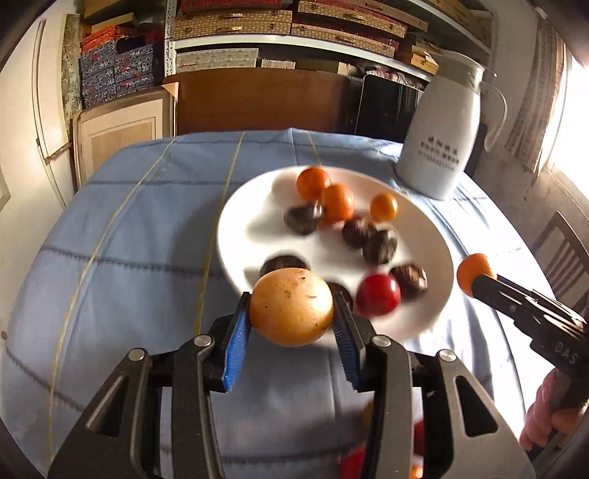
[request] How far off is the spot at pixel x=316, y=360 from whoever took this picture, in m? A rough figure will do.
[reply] Depth: 0.16 m.
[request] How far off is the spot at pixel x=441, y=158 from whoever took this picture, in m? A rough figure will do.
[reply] Depth: 0.32 m.
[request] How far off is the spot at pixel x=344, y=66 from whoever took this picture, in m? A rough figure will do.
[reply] Depth: 0.87 m.
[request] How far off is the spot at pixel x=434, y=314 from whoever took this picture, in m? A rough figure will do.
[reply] Depth: 0.16 m.
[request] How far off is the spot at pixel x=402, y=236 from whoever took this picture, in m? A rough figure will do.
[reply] Depth: 0.27 m.
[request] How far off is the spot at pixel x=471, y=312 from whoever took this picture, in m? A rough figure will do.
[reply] Depth: 0.20 m.
